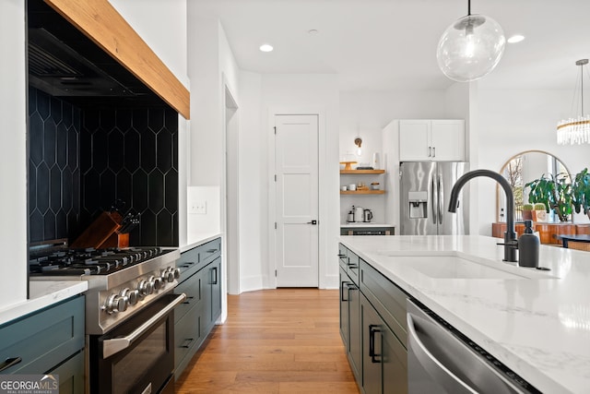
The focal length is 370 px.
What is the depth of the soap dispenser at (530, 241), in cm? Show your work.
Edges: (528, 219), (528, 267)
Physical span ~ 16.6 cm
Apparent span = 267 - 219 = 48 px
Depth = focal length * physical span / apparent span = 370 * 16.6 / 48 = 128.0 cm
